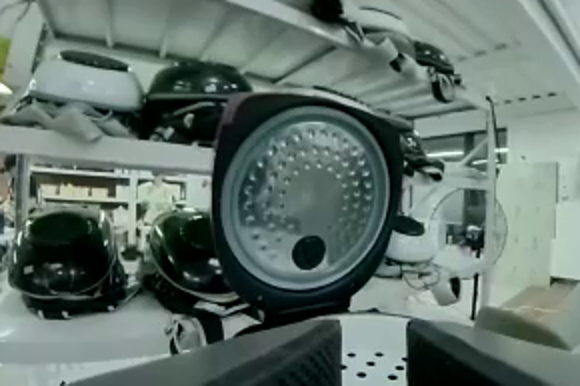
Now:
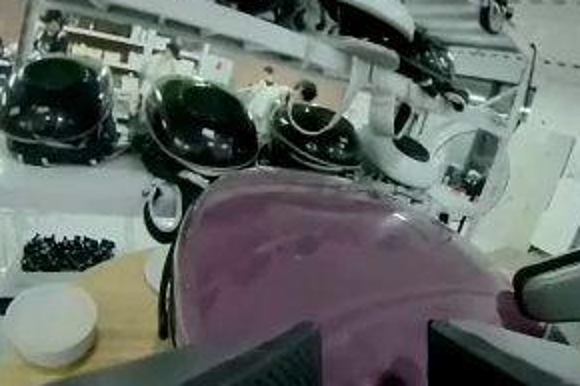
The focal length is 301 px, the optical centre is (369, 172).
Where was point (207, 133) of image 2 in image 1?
[213, 262]
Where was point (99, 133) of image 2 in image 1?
[110, 279]
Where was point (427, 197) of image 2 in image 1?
[433, 266]
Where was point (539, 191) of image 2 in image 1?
[540, 223]
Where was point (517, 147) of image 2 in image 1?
[505, 189]
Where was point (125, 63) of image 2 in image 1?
[113, 196]
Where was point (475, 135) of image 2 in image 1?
[462, 191]
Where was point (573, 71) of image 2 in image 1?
[534, 101]
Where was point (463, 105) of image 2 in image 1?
[440, 173]
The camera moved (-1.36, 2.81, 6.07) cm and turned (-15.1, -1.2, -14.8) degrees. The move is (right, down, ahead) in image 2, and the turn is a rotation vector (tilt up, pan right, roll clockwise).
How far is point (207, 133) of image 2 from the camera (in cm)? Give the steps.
In image 1: (213, 262)
Lens distortion: too large to triangulate
Depth ≈ 67.4 cm
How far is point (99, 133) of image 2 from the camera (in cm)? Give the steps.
In image 1: (110, 279)
Lens distortion: too large to triangulate
Depth ≈ 61.2 cm
